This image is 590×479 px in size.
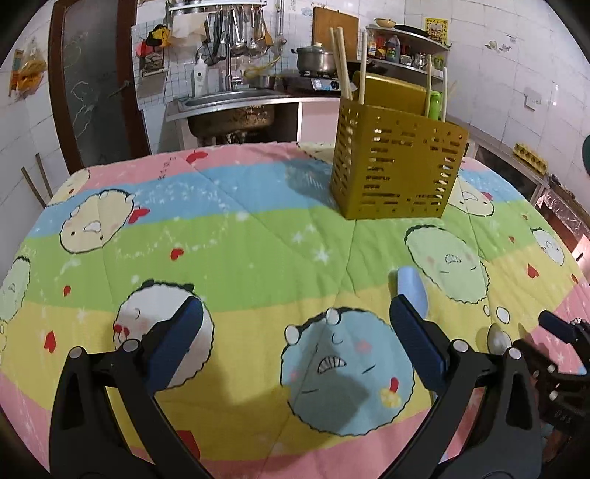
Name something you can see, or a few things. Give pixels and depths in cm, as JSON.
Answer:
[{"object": "holder", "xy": [396, 161], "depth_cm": 21.5}, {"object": "quilt", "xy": [258, 235], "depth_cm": 22.6}]

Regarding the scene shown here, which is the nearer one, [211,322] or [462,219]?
[211,322]

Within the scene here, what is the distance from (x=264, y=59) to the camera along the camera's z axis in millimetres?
1154

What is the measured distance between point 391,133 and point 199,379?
10.38 inches

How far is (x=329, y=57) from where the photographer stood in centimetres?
100.2

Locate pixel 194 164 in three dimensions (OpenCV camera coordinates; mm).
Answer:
(-165, -115, 335)

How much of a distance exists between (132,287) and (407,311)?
21.6cm

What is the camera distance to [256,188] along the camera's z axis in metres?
0.287

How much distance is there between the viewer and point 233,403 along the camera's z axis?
0.112 m

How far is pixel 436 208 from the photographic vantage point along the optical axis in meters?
0.263

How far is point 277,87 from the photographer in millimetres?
1229

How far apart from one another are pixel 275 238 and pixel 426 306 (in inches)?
6.15

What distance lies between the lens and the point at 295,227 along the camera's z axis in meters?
0.237

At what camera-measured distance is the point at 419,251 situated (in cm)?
21.5

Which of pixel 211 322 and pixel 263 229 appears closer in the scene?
pixel 211 322

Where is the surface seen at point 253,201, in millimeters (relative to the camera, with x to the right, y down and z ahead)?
(-49, -39, 266)

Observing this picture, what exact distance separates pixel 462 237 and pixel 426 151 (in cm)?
12.5

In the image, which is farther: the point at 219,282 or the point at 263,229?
the point at 263,229
